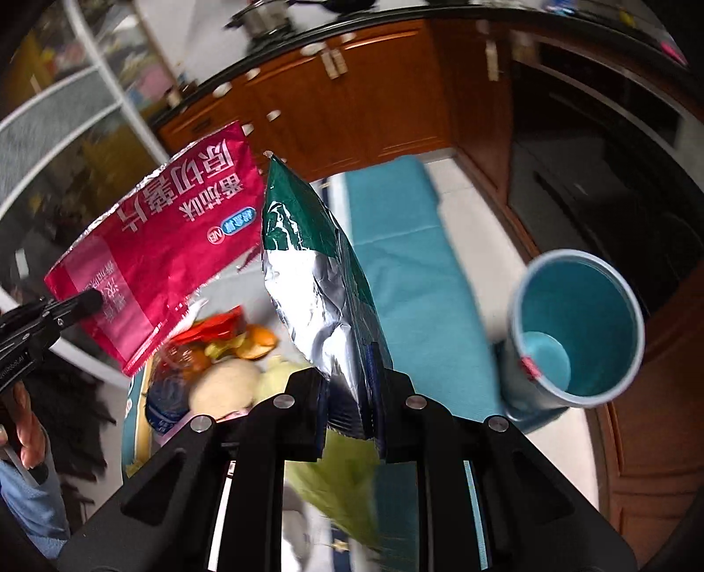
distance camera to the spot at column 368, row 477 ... 20 cm.
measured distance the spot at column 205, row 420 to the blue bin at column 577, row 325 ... 55 cm.
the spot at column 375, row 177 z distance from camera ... 45 cm.
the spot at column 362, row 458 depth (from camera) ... 20 cm.
